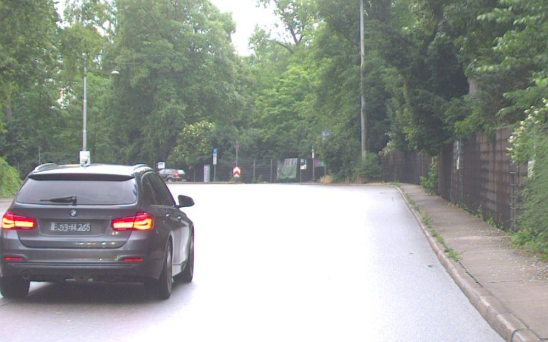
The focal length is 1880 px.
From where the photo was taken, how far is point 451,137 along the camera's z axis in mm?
56491

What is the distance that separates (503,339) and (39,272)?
5103 mm

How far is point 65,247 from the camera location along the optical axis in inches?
738

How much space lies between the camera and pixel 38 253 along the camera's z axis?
1879cm

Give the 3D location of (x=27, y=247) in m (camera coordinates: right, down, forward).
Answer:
(-2.44, 0.75, 18.78)

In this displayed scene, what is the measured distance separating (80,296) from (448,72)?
36.7 metres

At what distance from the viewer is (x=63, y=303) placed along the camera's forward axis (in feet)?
61.8

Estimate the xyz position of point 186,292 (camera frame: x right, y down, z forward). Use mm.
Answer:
(-979, 1354, 21144)

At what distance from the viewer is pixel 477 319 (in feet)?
57.6

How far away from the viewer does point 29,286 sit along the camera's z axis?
19.7m

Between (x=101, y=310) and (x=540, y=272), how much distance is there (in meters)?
6.00

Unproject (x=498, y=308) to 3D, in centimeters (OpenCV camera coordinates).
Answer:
(220, 134, 1832)

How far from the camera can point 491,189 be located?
4330 centimetres

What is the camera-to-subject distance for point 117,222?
61.6 ft

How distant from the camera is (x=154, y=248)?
18.7 m

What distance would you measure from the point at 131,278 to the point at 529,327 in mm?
4734
